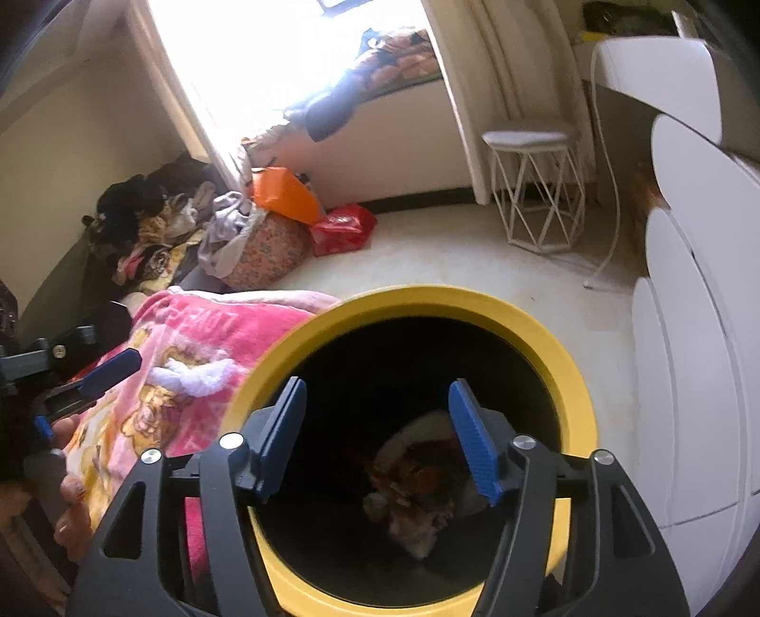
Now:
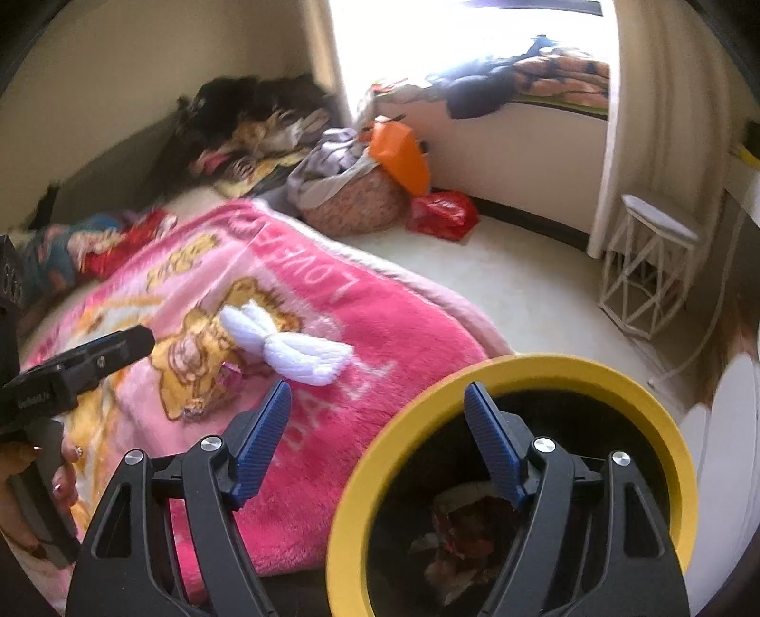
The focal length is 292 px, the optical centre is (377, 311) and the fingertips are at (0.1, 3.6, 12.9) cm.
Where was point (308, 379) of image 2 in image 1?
[209, 392]
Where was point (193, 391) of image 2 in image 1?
[153, 438]
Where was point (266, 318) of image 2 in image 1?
[180, 365]
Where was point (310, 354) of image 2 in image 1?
[207, 375]
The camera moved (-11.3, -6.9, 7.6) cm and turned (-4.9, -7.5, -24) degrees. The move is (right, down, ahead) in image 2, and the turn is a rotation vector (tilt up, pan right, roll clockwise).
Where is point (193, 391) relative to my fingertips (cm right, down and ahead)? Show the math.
In image 1: (153, 438)
Lens distortion: too large to triangulate
Estimated depth ≈ 26.0 cm
Right of the camera ≈ -19.9 cm
Down from the camera ≈ 8.6 cm
From the fingertips = (right, down, depth) - fingertips = (-19.9, 8.6, 26.0) - (0.1, 3.6, 12.9) = (-20.0, 5.0, 13.1) cm
Between the fingers? no
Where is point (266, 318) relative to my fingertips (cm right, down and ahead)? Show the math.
In image 1: (180, 365)
Lens distortion: too large to triangulate
Estimated depth ≈ 29.0 cm
Right of the camera ≈ -11.7 cm
Down from the camera ≈ 0.7 cm
From the fingertips = (right, down, depth) - fingertips = (-11.7, 0.7, 29.0) - (0.1, 3.6, 12.9) = (-11.8, -2.9, 16.1) cm
Between the fingers? no
